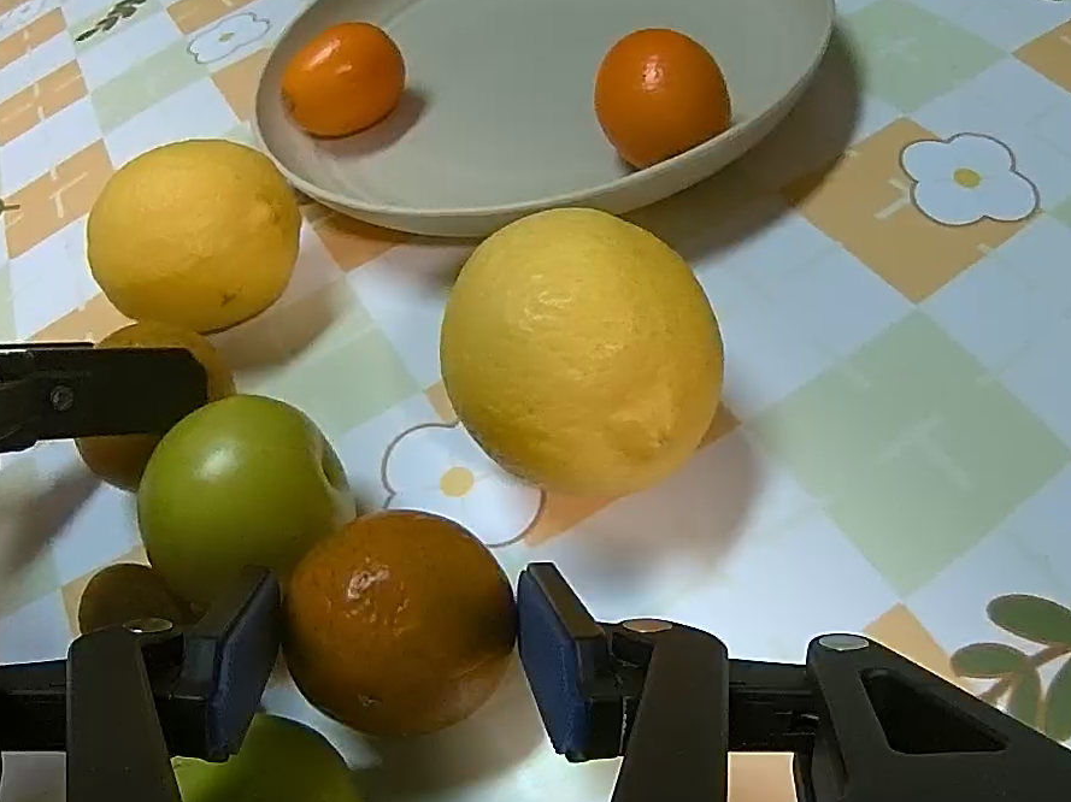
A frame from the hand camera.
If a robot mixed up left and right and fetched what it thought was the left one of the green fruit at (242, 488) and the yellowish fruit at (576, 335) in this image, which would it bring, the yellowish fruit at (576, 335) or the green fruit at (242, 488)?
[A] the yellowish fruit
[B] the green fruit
[A]
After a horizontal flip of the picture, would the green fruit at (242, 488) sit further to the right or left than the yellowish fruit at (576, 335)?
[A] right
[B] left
[A]
